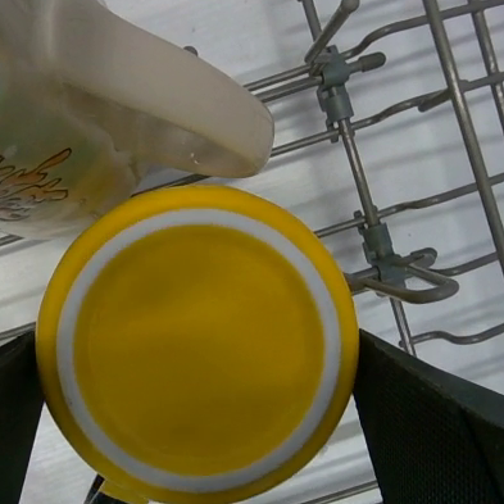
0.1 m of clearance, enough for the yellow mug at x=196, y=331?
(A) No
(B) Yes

(B) Yes

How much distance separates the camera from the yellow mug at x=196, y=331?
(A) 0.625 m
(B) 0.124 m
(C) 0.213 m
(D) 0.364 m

(B) 0.124 m

